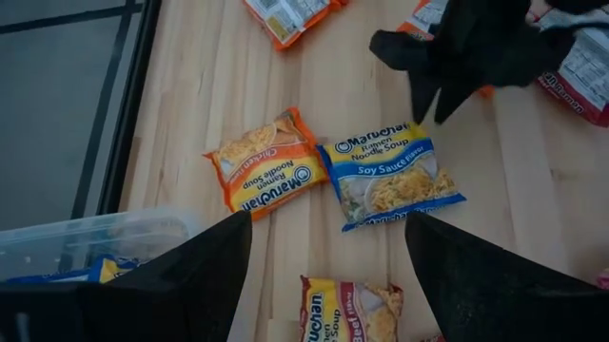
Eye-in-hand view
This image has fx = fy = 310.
How far does the camera sit from the orange chicken packet at x=265, y=175? [m] Return JSON. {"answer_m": 0.383}
Depth to point x=507, y=283, please. [m] Return JSON. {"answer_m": 0.061}
Order point x=171, y=90 and point x=448, y=132 by distance to the camera: which is closest? Return JSON. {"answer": "point x=448, y=132"}
In this picture, how far from the camera is point x=350, y=140? [m] Return JSON. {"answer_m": 0.376}
Next: depth of point x=42, y=214 minus depth of point x=284, y=139. [m] Return JSON. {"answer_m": 1.165}
Range to point x=16, y=264? [m] Return JSON. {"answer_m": 0.320}
How far apart are point x=284, y=139 and point x=16, y=264 in real space, point to point? [m] Return JSON. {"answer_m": 0.317}
